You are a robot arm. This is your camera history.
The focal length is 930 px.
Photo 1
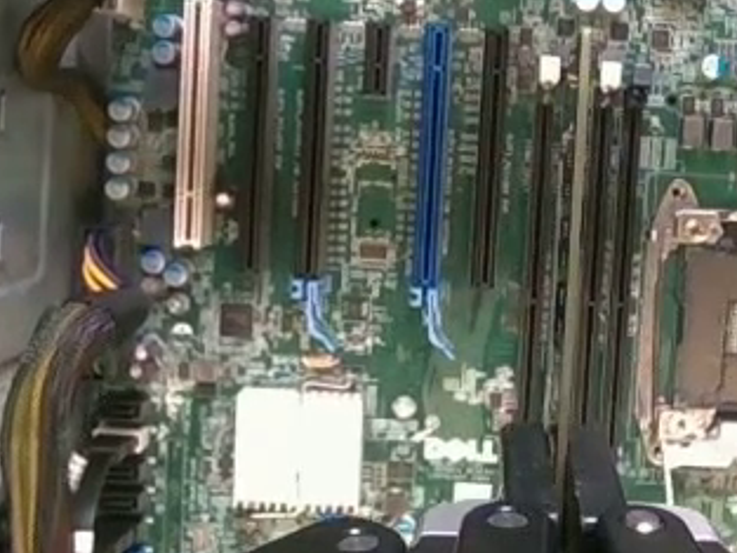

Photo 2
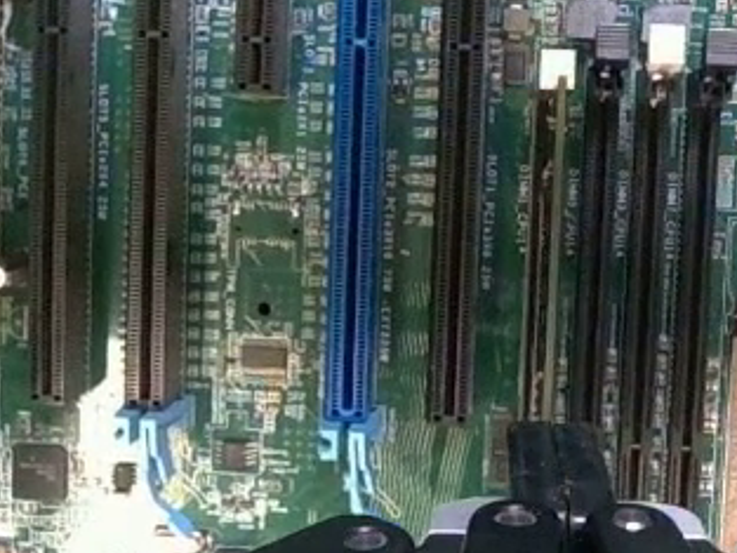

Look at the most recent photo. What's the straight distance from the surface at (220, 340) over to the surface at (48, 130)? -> About 2.1 inches, straight-line.
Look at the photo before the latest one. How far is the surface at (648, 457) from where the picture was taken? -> The camera is 13.0 inches from the surface at (648, 457).
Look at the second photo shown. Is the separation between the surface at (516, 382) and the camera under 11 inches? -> Yes.
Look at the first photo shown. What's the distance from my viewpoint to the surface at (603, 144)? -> It's about 12.4 inches away.
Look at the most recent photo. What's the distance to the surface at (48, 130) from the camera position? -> Somewhere near 7.5 inches.
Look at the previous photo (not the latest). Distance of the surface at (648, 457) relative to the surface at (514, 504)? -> Around 8.9 inches, point to point.
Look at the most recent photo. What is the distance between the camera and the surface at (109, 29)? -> 7.6 inches.
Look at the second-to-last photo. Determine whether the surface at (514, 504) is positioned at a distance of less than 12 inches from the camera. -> Yes.
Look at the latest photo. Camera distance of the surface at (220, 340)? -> It's 7.9 inches away.
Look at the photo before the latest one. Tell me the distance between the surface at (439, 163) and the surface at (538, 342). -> That's roughly 2.9 inches.
